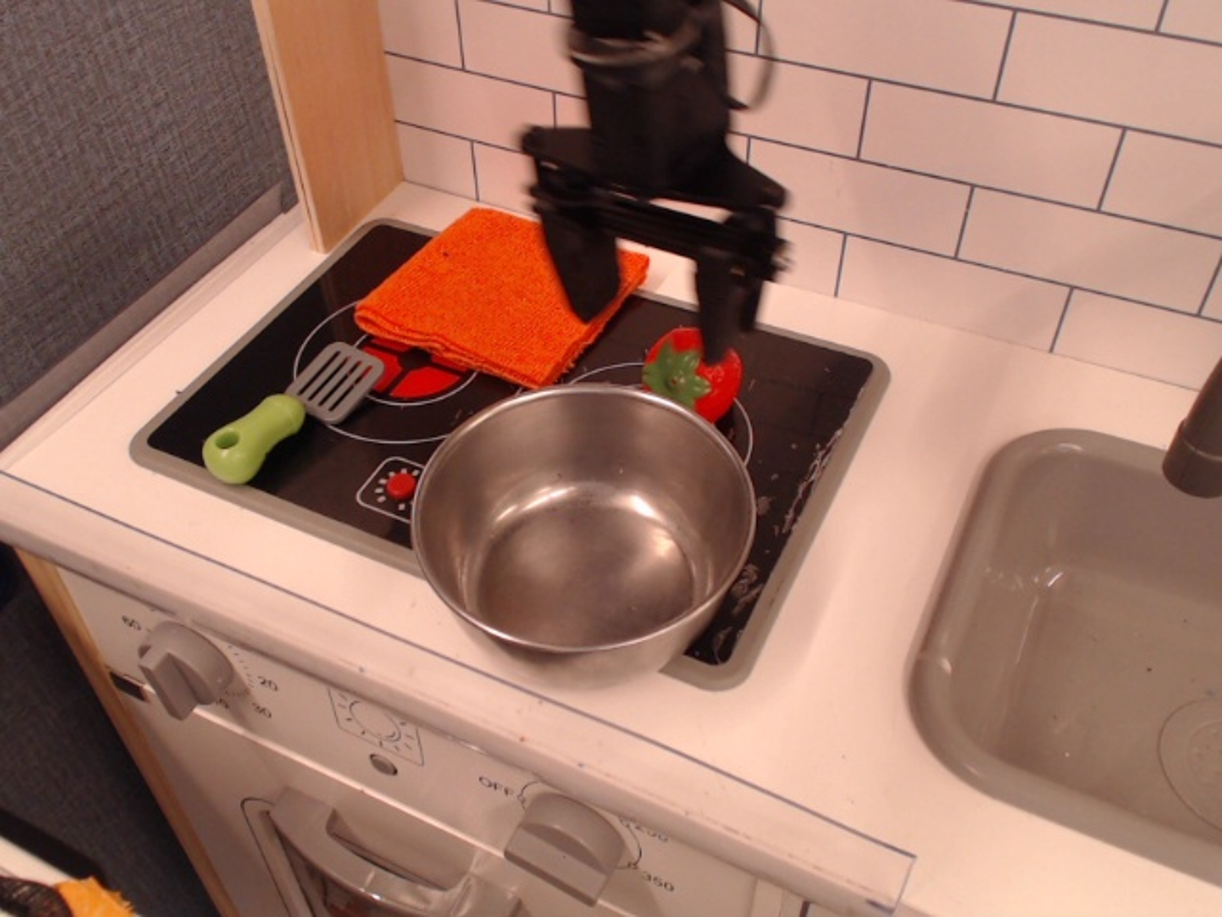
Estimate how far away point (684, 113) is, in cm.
36.7
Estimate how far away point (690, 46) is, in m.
0.348
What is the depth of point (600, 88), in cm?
35.9
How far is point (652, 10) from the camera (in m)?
0.335
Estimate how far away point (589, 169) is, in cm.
38.6
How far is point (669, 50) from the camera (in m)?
0.341
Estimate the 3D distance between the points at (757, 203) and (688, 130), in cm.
3.7
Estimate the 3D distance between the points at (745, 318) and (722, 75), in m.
0.082
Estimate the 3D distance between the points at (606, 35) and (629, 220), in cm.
6.8
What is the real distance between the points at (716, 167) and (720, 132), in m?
0.019
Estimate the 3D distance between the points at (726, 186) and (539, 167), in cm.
7.7
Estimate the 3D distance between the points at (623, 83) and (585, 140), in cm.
5.1
